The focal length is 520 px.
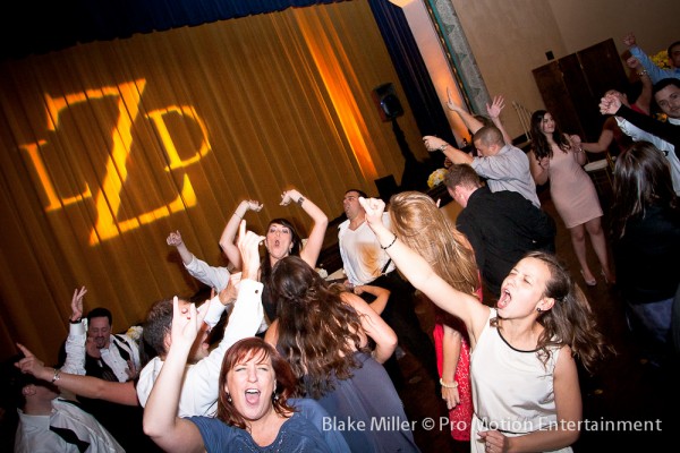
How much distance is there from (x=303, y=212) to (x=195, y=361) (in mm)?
5535

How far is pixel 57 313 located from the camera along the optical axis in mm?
5199

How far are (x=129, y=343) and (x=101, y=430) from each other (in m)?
1.09

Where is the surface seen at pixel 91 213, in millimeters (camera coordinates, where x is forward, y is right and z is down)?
(5785, -2781, -146)

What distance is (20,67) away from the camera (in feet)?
18.5

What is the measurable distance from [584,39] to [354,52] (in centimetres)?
446

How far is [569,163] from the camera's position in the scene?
164 inches

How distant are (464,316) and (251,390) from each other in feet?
2.48

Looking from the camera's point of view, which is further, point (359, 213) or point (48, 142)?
point (48, 142)

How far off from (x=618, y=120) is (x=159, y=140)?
17.0 feet

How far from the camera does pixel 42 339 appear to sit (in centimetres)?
506

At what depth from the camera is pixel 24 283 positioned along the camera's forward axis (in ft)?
16.8

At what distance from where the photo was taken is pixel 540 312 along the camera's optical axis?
5.87ft

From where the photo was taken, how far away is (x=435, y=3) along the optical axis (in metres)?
9.06

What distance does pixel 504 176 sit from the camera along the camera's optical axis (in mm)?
3398

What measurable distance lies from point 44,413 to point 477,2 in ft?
30.5

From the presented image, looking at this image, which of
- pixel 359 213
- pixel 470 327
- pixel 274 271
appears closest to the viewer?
pixel 470 327

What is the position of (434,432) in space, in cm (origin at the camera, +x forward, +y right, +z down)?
(321, 59, 127)

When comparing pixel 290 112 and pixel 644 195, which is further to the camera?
pixel 290 112

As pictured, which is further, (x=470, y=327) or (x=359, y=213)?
(x=359, y=213)

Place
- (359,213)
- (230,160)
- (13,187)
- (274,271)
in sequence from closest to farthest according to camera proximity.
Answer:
(274,271)
(359,213)
(13,187)
(230,160)

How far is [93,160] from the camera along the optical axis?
19.5ft

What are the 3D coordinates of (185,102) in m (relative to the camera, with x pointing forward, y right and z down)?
(6.95, -2.08, -1.67)
